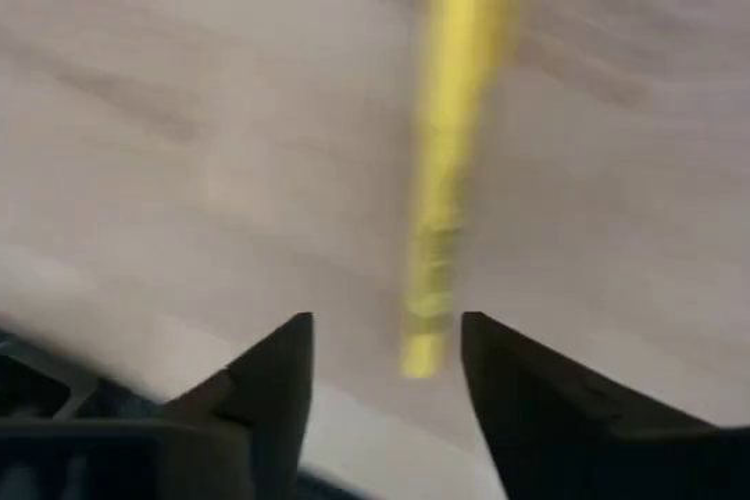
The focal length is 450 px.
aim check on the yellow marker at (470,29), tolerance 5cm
No.
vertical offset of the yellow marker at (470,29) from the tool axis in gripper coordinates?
6.7cm up.
